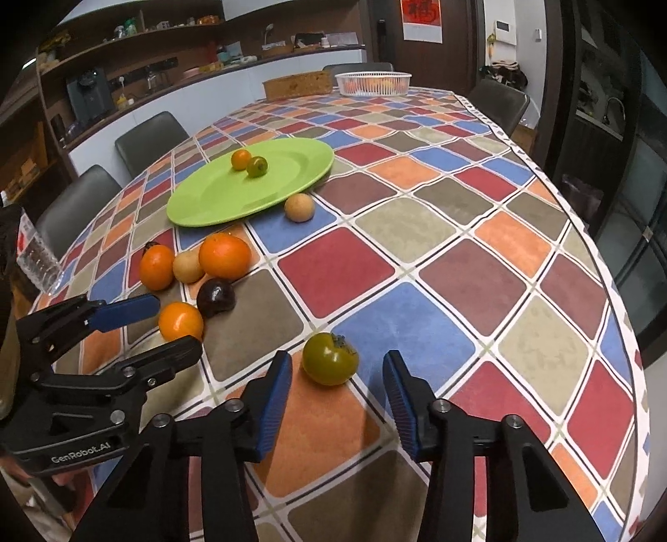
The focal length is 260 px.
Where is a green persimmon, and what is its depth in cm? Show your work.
Pixel: (329, 359)
Edge pixels: (309, 339), (348, 380)
Size in pixels = √((348 − 309)² + (380 − 339)²) = 57 px
Actual size ≈ 2.9 cm
Distance from the camera = focal length × actual size ÷ size in pixels = 260 × 2.9 ÷ 57 = 13.2 cm
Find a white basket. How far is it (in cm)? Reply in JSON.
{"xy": [372, 82], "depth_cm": 58.5}
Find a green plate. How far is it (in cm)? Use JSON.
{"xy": [209, 204], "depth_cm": 26.8}
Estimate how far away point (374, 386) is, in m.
0.13
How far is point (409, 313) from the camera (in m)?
0.16
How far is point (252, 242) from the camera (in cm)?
21.8
